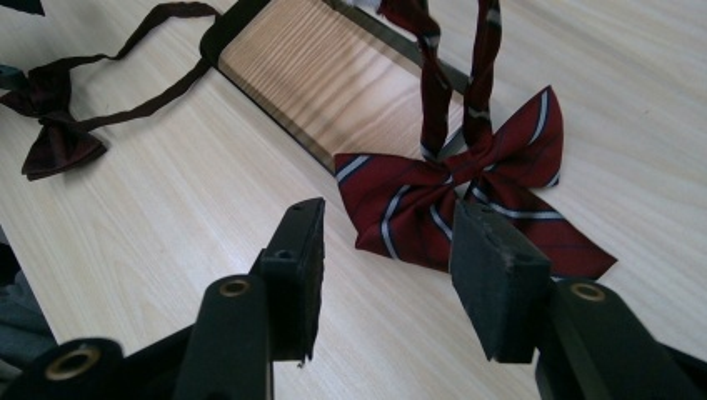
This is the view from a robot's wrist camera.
What is the distance between the camera and the light wood floor at (x=325, y=75)?
Answer: Roughly 25.9 centimeters
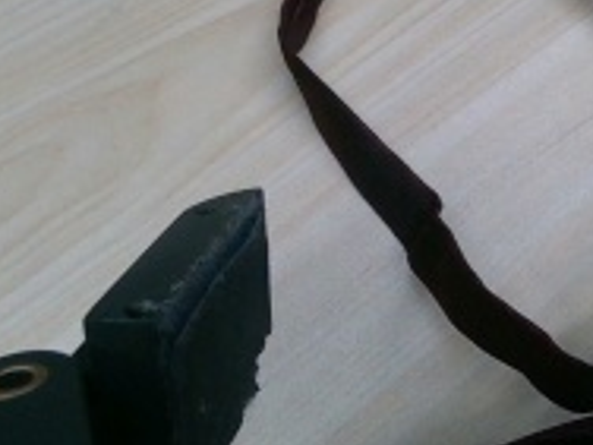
What is the distance between the camera and the spot at pixel (x=493, y=235)?
Answer: Roughly 15.6 centimeters
